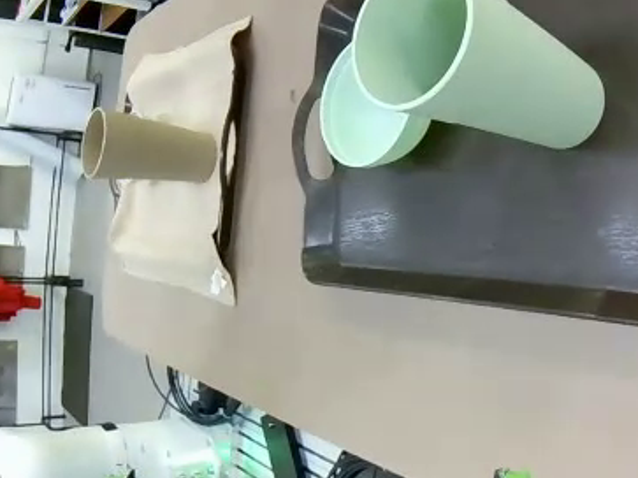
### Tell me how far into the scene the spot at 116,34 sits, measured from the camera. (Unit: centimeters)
360.8 cm

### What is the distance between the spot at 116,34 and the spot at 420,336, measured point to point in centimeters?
360.4 cm

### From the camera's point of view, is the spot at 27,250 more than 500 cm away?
no

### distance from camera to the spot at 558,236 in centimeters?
42.1 cm

